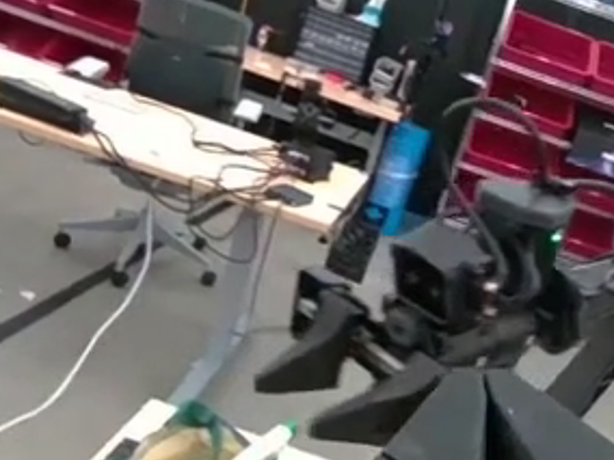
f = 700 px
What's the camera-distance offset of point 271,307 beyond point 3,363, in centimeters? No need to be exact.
Approximately 77 centimeters
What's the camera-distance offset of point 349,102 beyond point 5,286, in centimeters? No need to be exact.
Approximately 118 centimeters
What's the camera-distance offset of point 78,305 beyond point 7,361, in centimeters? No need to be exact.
Approximately 42 centimeters
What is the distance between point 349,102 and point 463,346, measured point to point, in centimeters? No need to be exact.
Approximately 364 centimeters
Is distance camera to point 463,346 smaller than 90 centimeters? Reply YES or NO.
YES
